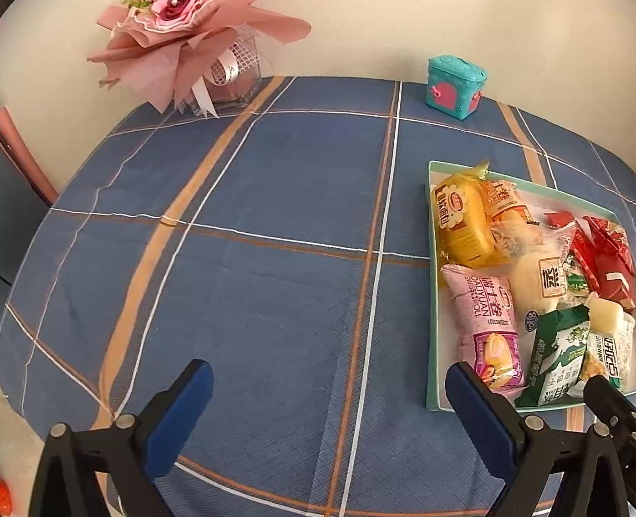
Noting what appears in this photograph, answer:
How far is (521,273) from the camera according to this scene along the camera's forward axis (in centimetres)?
16.9

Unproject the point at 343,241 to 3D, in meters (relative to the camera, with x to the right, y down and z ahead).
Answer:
(0.023, -0.016, 0.250)

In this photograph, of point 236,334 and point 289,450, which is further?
point 236,334

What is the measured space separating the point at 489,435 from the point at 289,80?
1.862 ft

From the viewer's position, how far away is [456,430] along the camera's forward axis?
6.13 inches

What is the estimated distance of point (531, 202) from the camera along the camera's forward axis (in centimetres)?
25.2

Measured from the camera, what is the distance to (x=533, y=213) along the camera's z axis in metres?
0.248

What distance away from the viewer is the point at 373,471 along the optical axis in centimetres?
14.9

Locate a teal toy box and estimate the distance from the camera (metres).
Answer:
[455,87], 0.313 metres

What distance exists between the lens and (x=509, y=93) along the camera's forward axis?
36.8 cm

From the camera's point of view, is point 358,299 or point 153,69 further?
point 153,69

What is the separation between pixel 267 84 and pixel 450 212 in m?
0.442

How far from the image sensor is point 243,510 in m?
0.136

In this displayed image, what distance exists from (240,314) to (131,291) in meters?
0.134

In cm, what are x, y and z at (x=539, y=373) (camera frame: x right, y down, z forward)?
(15.9, 7.9, 14.0)

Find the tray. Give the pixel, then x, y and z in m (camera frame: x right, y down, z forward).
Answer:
(432, 278), at (0.088, 0.015, 0.203)

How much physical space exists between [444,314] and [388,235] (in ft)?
0.286

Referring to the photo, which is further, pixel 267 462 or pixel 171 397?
pixel 267 462

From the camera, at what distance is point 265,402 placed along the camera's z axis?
18.3cm

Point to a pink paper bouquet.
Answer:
(186,28)
